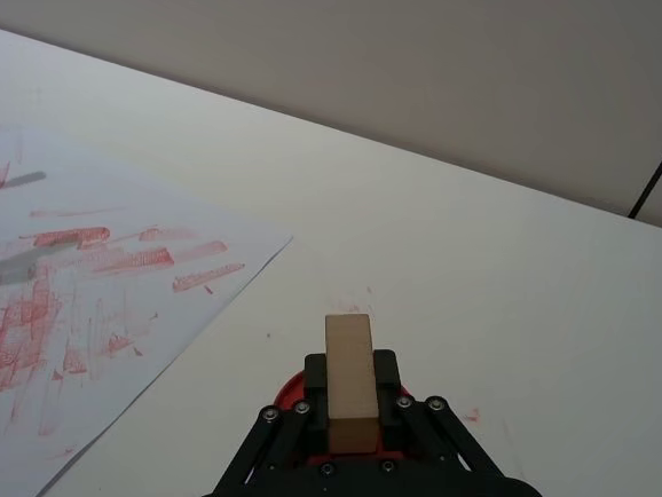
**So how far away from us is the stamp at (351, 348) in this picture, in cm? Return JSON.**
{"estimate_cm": 16.2}

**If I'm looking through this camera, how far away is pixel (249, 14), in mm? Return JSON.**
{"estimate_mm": 401}

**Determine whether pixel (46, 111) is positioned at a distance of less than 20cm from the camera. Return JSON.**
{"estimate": false}

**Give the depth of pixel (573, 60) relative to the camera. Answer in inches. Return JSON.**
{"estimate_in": 12.5}

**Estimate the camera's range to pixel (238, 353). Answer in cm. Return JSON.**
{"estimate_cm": 22.9}

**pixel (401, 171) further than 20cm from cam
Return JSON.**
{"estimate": true}

